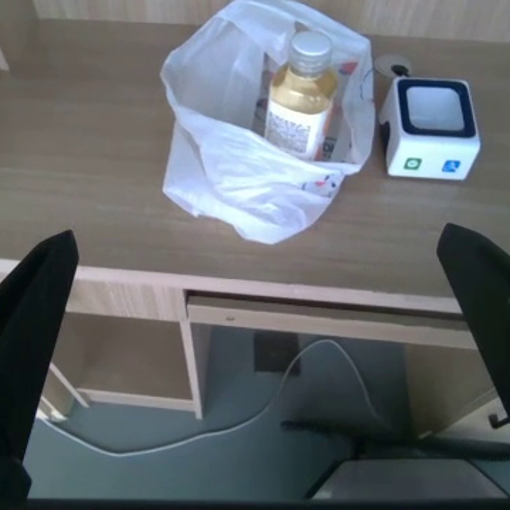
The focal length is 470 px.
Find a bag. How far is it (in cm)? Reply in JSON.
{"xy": [235, 182], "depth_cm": 46.5}
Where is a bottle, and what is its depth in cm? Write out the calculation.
Pixel: (305, 80)
Edge pixels: (271, 86), (332, 100)
Apparent size = sqrt((332 - 271)^2 + (100 - 86)^2) = 63 px
Actual size: about 5.9 cm
Depth = focal length * actual size / apparent size = 470 * 5.9 / 63 = 44.0 cm
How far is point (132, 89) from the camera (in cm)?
65.3
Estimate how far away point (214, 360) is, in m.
1.151
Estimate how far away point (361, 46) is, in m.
0.570
